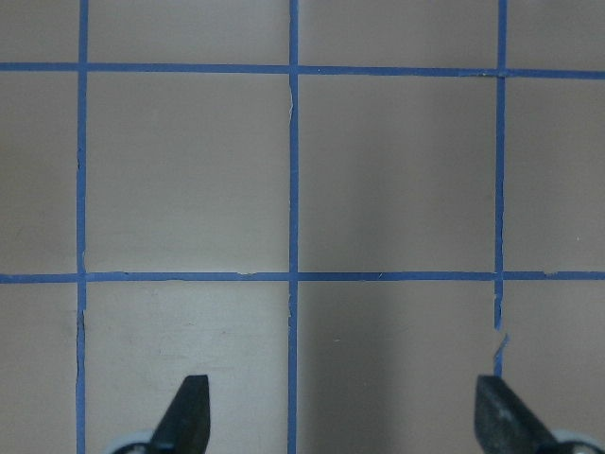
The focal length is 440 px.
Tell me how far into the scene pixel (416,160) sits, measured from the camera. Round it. 20 inches.
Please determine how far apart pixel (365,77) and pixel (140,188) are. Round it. 11 inches.
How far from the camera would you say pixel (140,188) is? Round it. 20 inches.
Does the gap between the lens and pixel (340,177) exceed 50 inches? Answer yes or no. No.
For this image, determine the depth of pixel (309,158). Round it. 20 inches.
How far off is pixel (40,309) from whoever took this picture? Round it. 19 inches.
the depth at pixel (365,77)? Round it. 20 inches.
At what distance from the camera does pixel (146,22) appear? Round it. 20 inches.
